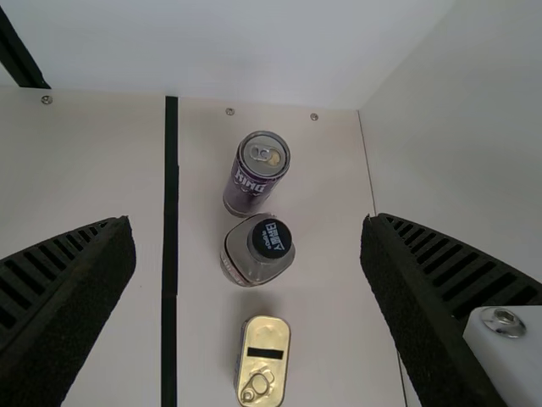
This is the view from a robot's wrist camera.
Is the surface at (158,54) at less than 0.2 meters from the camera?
No

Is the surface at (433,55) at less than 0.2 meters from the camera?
No

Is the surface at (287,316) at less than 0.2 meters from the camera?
No

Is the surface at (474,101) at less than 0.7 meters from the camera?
Yes

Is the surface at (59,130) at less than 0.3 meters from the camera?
No

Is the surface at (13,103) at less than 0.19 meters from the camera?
No

